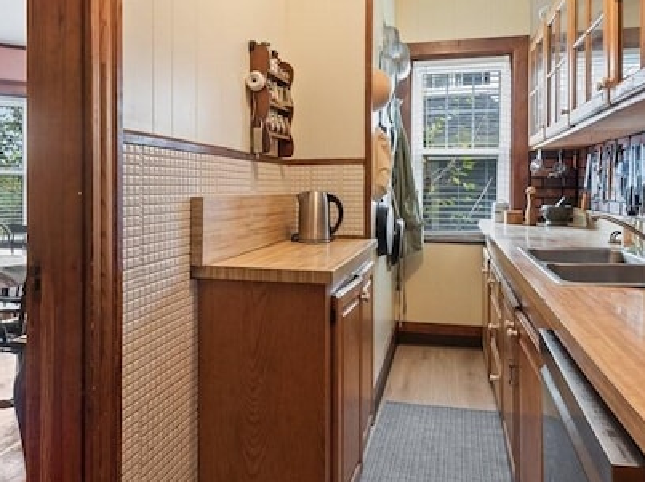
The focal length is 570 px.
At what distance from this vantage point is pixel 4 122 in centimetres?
527

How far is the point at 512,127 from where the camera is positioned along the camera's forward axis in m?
4.04

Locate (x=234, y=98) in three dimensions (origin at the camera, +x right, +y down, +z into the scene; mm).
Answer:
(-340, -550, 2134)

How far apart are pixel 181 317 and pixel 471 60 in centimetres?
322

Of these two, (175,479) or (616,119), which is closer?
(175,479)

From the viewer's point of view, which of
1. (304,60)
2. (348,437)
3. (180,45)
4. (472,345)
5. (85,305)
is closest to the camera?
(85,305)

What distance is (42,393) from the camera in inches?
51.4

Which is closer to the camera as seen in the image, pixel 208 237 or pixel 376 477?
pixel 208 237

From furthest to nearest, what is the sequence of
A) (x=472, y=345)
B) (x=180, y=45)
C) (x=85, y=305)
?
1. (x=472, y=345)
2. (x=180, y=45)
3. (x=85, y=305)

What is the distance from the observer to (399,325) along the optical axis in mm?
4268

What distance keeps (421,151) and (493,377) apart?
2.02m

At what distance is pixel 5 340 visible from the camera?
255 cm

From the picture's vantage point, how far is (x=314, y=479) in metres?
1.77

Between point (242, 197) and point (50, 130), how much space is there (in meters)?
0.88

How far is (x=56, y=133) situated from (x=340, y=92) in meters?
1.73

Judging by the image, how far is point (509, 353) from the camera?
2.08 meters

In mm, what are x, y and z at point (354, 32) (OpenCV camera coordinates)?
(153, -1013, 2706)

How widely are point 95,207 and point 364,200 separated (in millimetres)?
1663

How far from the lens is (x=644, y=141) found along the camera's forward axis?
264 cm

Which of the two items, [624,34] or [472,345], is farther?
[472,345]

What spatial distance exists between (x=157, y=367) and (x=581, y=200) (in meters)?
3.12

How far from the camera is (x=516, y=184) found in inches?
160

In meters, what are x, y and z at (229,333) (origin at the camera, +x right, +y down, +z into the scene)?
(-0.30, 0.29, 1.80)
